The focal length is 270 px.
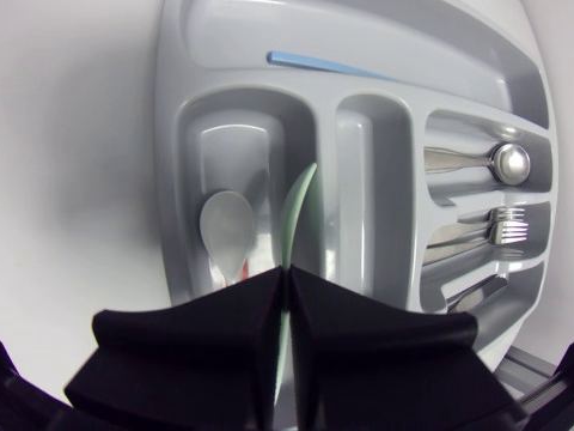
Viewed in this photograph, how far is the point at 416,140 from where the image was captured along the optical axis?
120mm

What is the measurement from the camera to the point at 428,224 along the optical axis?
0.424ft

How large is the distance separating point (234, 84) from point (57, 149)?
10.6cm

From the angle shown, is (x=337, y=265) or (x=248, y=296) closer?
(x=248, y=296)

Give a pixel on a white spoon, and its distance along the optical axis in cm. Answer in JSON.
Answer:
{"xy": [226, 234], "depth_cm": 13.6}

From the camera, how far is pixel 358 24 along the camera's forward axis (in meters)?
0.148

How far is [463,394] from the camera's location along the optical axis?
0.029 metres

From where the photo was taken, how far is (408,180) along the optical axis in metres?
0.126

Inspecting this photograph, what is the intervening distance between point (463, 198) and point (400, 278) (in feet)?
0.285

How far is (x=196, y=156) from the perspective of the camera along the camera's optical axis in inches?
5.04

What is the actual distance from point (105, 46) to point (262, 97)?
101mm

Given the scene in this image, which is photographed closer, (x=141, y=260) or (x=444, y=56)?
(x=141, y=260)

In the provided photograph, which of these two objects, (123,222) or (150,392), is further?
(123,222)

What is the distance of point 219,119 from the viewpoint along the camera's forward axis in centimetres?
12.4

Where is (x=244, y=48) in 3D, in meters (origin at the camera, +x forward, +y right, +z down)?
(0.130, -0.024, -0.093)

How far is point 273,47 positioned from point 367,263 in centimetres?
13.9

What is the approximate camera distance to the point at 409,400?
0.031m

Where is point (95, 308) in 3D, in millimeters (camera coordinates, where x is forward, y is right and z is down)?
(123, -111, 55)
